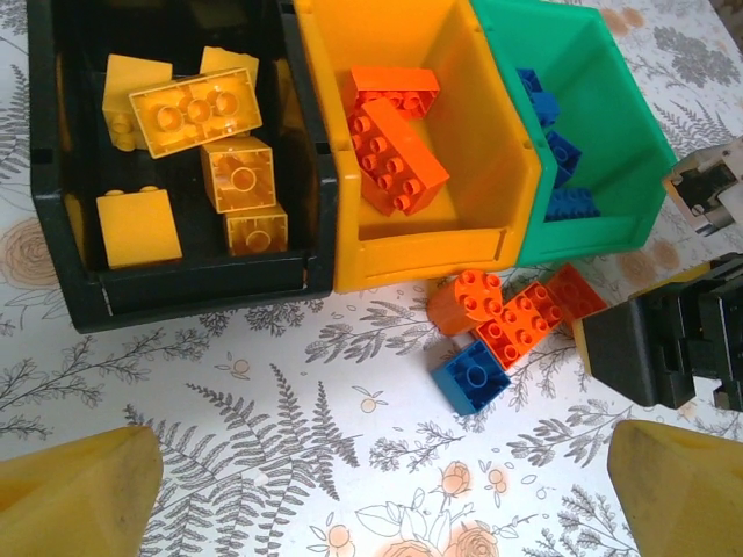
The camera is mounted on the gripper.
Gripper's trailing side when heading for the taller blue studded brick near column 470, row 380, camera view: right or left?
Left

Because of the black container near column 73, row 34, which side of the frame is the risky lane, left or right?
Left

